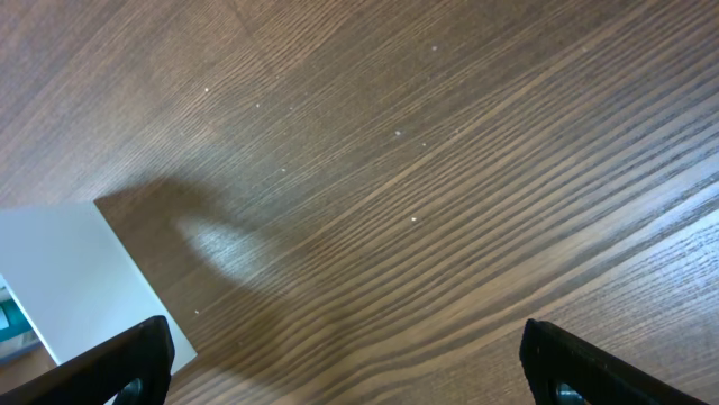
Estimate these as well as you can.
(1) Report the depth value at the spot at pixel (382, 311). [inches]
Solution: Around 11.7 inches.
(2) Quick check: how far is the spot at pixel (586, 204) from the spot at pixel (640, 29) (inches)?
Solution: Around 4.7 inches.
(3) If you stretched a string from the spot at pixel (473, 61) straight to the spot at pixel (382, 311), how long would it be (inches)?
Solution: Around 8.1 inches.
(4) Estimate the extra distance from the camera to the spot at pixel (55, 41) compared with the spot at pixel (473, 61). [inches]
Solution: Around 3.3 inches.
